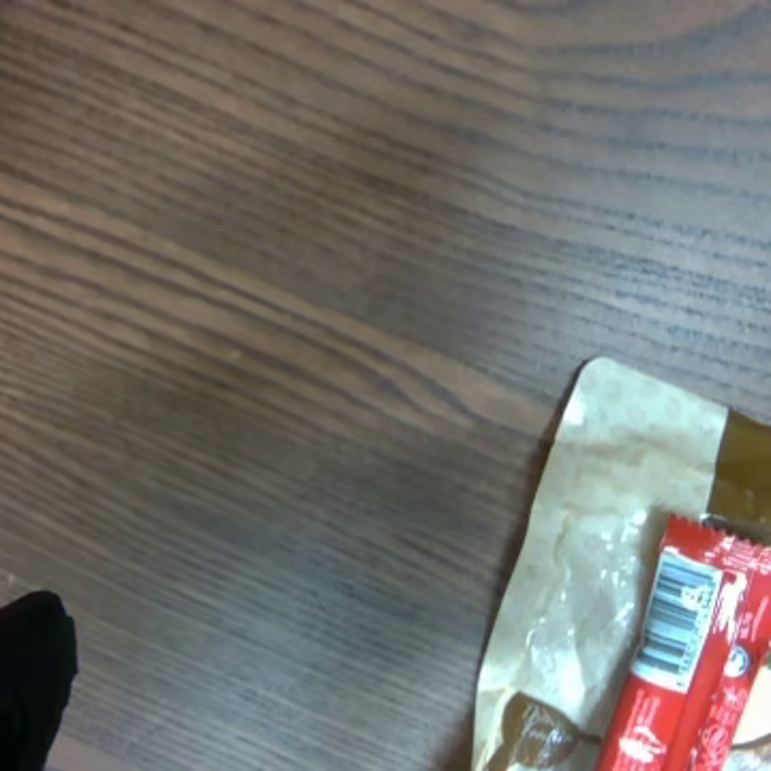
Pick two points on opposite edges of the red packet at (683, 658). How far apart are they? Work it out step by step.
Physical size ~ 2.8 cm
Edge pixels: (641, 644), (751, 681)
Apparent size = sqrt((751 - 641)**2 + (681 - 644)**2) = 116 px
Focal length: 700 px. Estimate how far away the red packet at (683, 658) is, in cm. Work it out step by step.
Distance = focal length * physical size / apparent size = 700 * 2.8 / 116 = 16.9 cm
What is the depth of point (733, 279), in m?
0.194
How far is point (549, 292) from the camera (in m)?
0.197
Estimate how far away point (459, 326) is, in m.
0.200
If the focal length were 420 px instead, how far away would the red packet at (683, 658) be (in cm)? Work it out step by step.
Distance = focal length * physical size / apparent size = 420 * 2.8 / 116 = 10.1 cm
